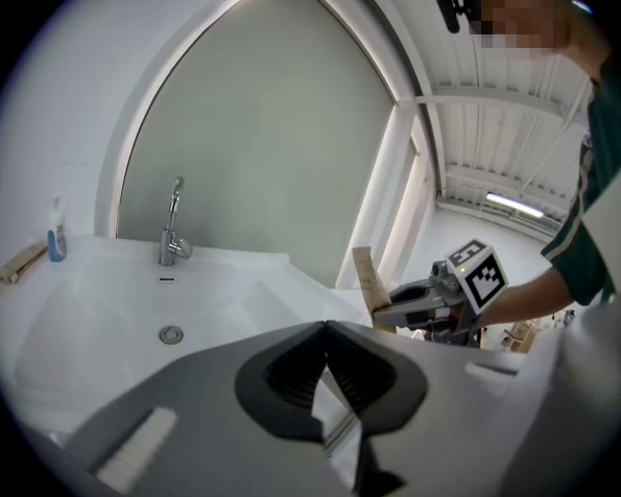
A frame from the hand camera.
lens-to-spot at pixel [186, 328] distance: 35.5 cm.
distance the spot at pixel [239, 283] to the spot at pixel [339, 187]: 90.7 cm.
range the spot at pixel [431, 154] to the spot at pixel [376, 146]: 146.5 cm.
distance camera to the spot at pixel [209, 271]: 46.4 cm.
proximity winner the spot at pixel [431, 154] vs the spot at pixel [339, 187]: The spot at pixel [339, 187].
